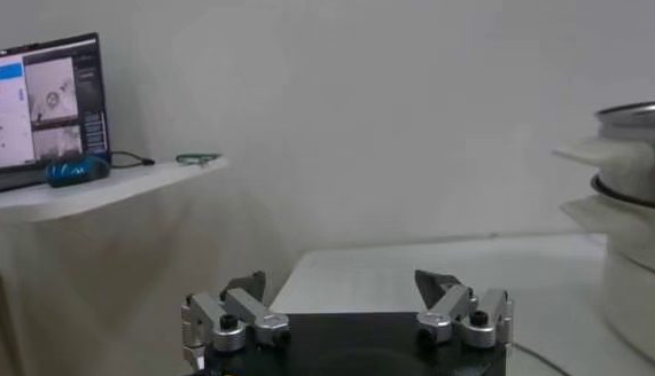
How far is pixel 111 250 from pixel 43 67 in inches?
16.23

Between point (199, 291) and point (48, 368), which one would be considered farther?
point (48, 368)

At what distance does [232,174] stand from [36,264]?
1.943 feet

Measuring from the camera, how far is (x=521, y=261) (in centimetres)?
57.2

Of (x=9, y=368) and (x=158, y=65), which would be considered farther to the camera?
(x=9, y=368)

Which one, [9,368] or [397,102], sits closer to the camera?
[397,102]

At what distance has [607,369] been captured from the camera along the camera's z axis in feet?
1.100

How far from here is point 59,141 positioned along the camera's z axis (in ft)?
2.376

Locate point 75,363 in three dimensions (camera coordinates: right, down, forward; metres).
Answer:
(-0.653, 0.455, 0.955)

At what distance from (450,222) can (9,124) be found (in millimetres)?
898

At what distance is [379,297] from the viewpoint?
52.0cm

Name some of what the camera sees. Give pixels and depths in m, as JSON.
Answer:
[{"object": "steamer", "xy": [639, 200], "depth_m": 0.314}, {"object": "laptop", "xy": [30, 112], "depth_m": 0.738}, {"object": "side table", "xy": [78, 192], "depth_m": 0.383}]

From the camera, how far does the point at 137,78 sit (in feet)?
2.550

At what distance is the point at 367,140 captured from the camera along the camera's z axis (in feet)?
2.309

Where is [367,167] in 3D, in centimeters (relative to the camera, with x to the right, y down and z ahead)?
(7.6, -3.8, 71.3)

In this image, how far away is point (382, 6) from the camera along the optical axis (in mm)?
654

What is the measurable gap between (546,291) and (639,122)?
0.252m

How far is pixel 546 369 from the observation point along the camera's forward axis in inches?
13.57
